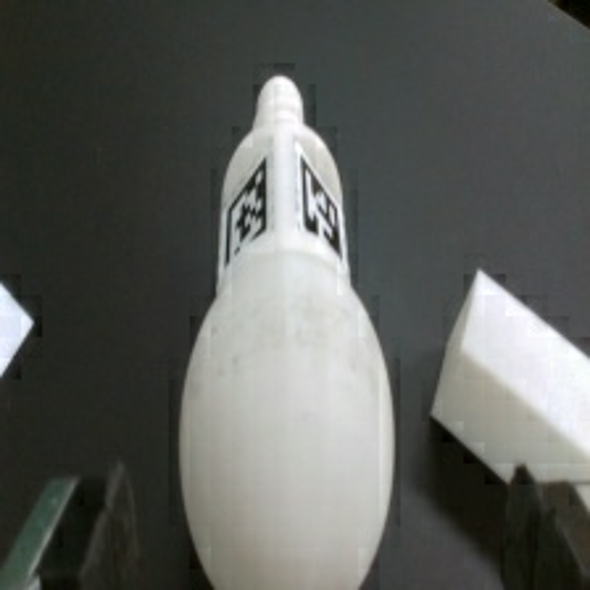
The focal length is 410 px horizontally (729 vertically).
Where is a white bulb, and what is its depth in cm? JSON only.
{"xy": [291, 396], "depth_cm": 9.5}
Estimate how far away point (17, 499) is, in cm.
14.1
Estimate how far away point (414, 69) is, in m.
0.222
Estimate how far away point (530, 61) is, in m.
0.229
